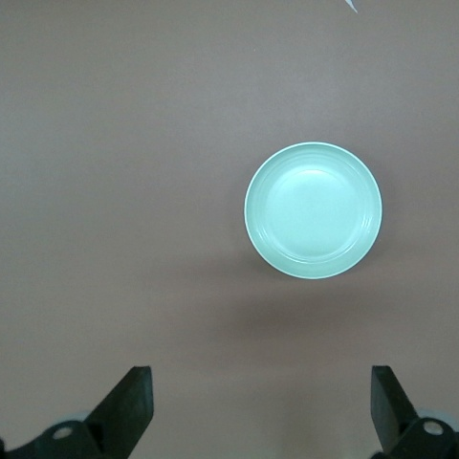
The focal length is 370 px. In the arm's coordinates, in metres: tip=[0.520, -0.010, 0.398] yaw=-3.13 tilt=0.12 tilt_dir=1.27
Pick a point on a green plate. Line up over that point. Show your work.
Green plate: pixel (313, 209)
Going straight down, the gripper lands at: (288, 222)
Offset right in the picture ≈ 0.036 m
Offset up in the picture ≈ 0.018 m
Picture right, in the arm's axes = (cos(yaw), sin(yaw)) = (cos(-3.13), sin(-3.13)) = (-1.000, -0.012)
Picture up, in the arm's axes = (-sin(yaw), cos(yaw)) = (0.012, -1.000)
Move = offset right × picture right + offset up × picture up = 0.036 × (-1.000, -0.012) + 0.018 × (0.012, -1.000) = (-0.036, -0.018) m
Goal = tip + move = (0.520, -0.010) + (-0.036, -0.018) = (0.484, -0.028) m
Length of the move = √((-0.036)² + (-0.018)²) = 0.040 m
Lined up before the move (within 0.02 m)? 0.040 ≥ 0.02, so no
